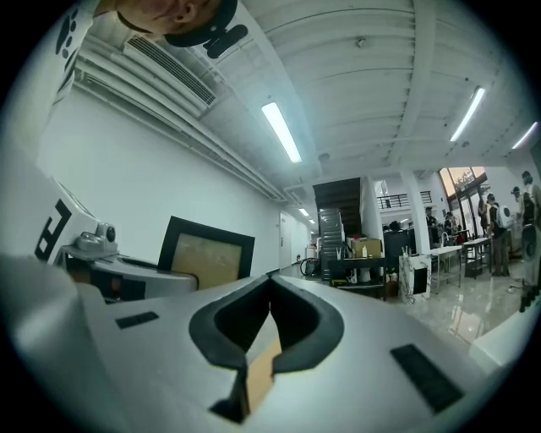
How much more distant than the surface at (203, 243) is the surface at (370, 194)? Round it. 2.3 m
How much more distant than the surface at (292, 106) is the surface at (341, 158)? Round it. 1.0 m
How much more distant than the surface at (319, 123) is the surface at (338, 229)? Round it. 1.0 m
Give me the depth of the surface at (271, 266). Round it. 3.5 m
